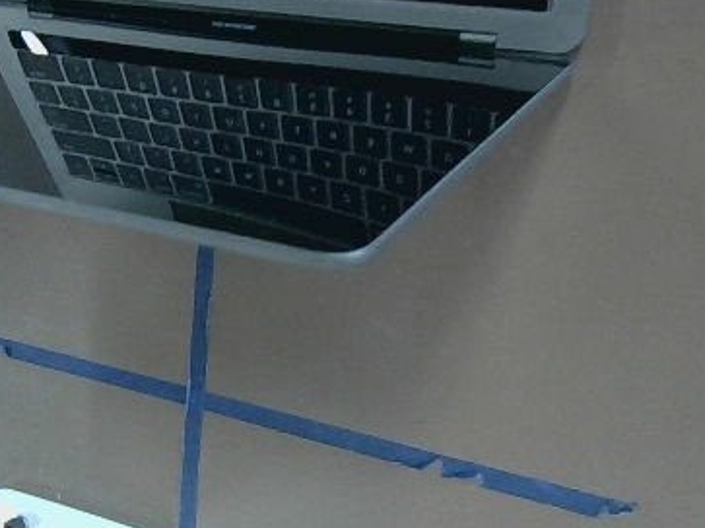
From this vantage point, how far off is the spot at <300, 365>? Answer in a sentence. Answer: The spot at <300, 365> lies at roughly 0.421 meters from the camera.
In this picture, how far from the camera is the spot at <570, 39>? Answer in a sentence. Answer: The distance between the lens and the spot at <570, 39> is 0.340 meters.
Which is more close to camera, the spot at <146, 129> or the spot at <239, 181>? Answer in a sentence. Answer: Between the spot at <146, 129> and the spot at <239, 181>, the lens is nearest to the spot at <239, 181>.
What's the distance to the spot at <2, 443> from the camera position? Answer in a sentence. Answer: The spot at <2, 443> lies at roughly 0.507 meters from the camera.
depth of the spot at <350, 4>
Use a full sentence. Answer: The distance between the camera and the spot at <350, 4> comes out to 0.374 meters.
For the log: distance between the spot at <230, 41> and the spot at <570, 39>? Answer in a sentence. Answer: The estimated distance from the spot at <570, 39> to the spot at <230, 41> is 0.147 meters.
